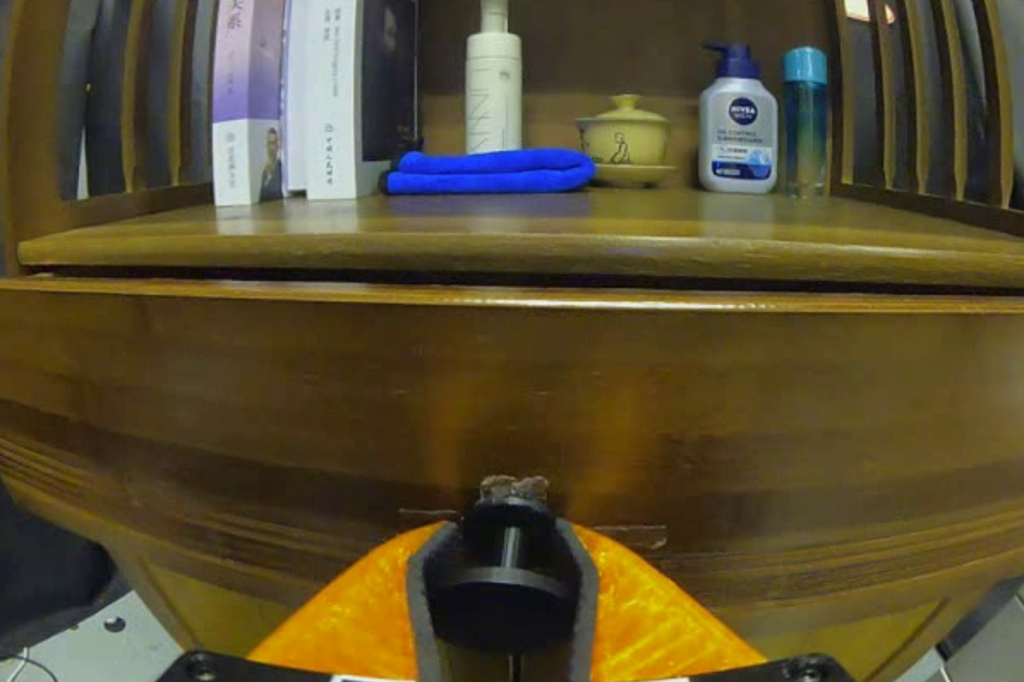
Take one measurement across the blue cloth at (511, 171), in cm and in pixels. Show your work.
Physical span ≈ 13.3 cm
Edge pixels: (388, 173), (594, 170)
Apparent span = sqrt((594 - 388)^2 + (173 - 170)^2) = 206 px
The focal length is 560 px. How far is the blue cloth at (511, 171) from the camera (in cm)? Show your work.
Depth = focal length * physical span / apparent span = 560 * 13.3 / 206 = 36.2 cm
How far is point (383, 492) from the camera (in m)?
0.16
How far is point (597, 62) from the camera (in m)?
0.46
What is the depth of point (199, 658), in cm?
6.7
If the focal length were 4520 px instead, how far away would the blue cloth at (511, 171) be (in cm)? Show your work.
Depth = focal length * physical span / apparent span = 4520 * 13.3 / 206 = 291.8 cm
